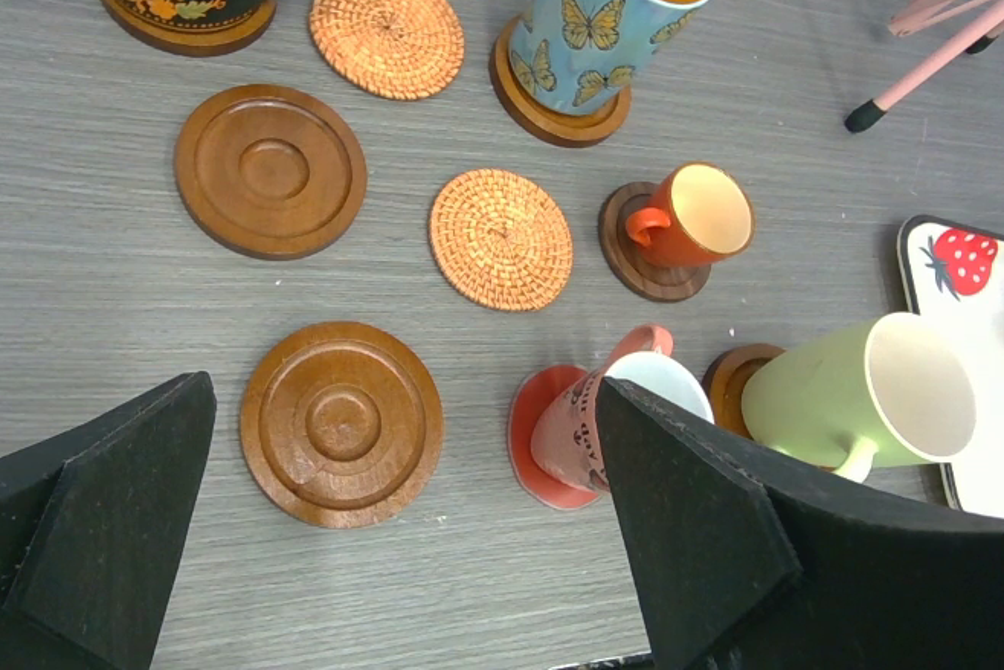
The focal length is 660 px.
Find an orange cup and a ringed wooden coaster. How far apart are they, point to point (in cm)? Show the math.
Orange cup: at (691, 228), depth ≈ 39.6 cm
Ringed wooden coaster: at (341, 414), depth ≈ 35.3 cm
Offset across the image ≈ 23.2 cm
Depth offset = 39.6 - 35.3 = 4.3 cm
Distance = sqrt(offset across the image^2 + depth offset^2) = sqrt(23.2^2 + 4.3^2) = 23.6 cm
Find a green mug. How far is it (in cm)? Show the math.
Position in the image: (858, 403)
Edge pixels: (835, 331), (879, 466)
Apparent size = sqrt((879 - 835)^2 + (466 - 331)^2) = 142 px
True size ≈ 7.5 cm
Depth = focal length * true size / apparent size = 660 * 7.5 / 142 = 34.9 cm
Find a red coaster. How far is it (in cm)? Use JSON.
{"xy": [547, 379], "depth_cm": 40.0}
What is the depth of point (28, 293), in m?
0.330
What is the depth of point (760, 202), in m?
0.510
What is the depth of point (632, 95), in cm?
50.2
